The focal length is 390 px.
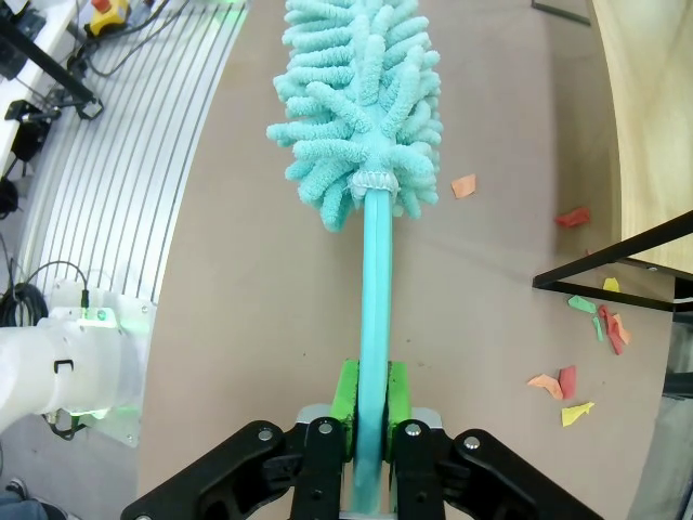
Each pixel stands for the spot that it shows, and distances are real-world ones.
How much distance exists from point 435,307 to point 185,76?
0.59 meters

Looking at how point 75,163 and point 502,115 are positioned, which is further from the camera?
point 75,163

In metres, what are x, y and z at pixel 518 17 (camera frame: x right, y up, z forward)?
(0.235, 0.340, 0.417)

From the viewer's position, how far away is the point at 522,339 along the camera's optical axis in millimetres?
363

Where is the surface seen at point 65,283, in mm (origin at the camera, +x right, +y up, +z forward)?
(-490, -25, 566)

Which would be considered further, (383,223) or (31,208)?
(31,208)

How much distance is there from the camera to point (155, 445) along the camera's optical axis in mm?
383

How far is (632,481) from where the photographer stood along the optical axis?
1.051 ft

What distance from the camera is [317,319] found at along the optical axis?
0.39 m

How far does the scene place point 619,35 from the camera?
23.2cm

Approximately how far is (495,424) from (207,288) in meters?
0.33

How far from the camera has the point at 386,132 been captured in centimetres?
13.7

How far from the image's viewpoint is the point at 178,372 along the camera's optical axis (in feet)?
1.29

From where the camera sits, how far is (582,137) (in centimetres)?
38.6

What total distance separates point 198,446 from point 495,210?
0.41 metres

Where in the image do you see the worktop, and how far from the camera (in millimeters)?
[261,282], 397 millimeters

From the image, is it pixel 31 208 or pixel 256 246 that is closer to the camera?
pixel 256 246

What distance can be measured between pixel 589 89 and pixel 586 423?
15.79 inches

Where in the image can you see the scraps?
(563, 381)
